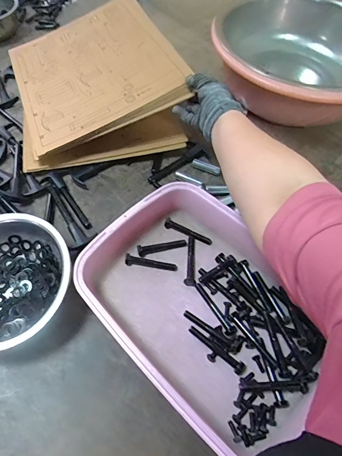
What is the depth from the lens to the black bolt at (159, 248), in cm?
47.9
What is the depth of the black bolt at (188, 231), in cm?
49.1
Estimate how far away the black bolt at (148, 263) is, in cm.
46.4
